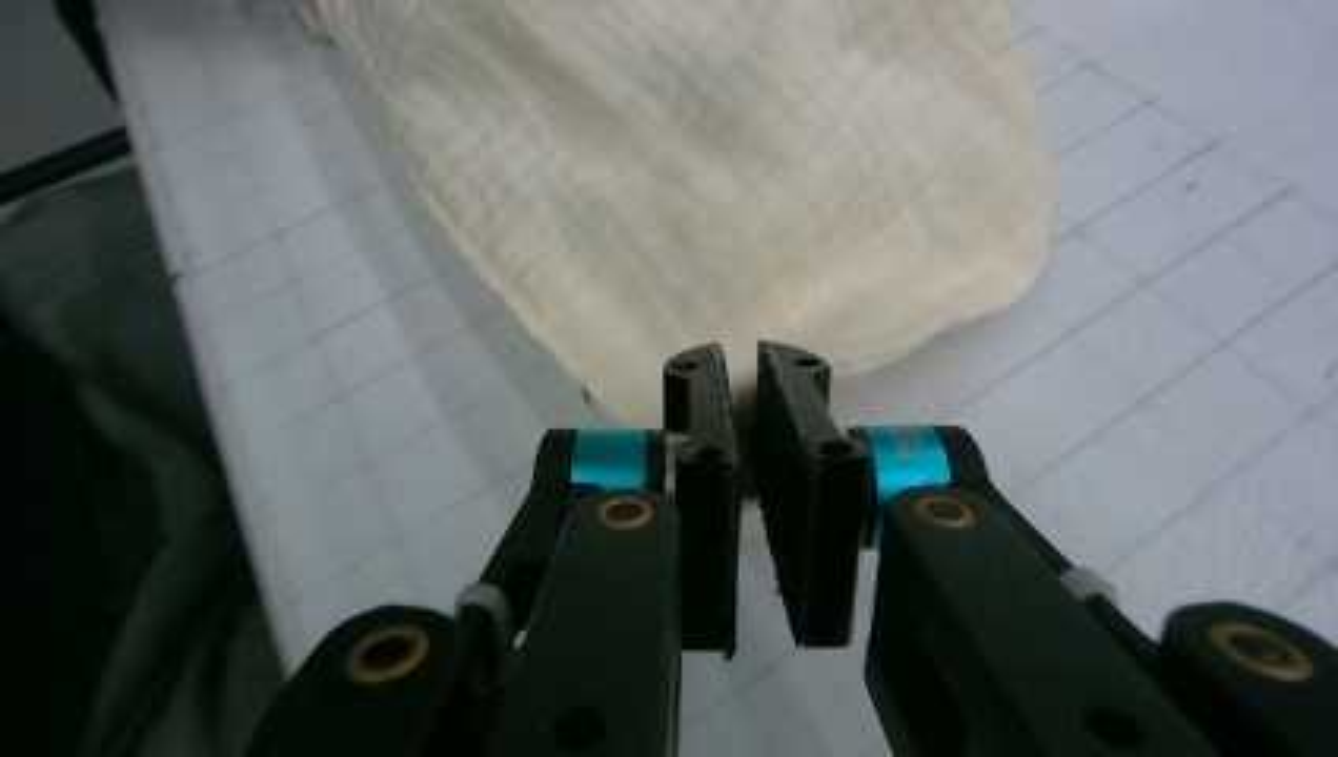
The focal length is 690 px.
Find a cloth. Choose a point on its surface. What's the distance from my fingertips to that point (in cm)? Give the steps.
Where the fingertips would meet: pixel (722, 417), depth ≈ 11.2 cm
Cloth: pixel (711, 156), depth ≈ 16.1 cm
Ahead = object depth − fingertip depth = 16.1 − 11.2 = 4.9 cm
Right of the fingertips ≈ 0.1 cm
Down from the fingertips ≈ -5.8 cm
Distance = √(ahead² + right² + down²) = √(4.9² + 0.1² + (-5.8)²) = 7.6 cm
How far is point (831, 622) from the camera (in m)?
0.079
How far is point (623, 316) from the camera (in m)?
0.138
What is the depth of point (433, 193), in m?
0.165
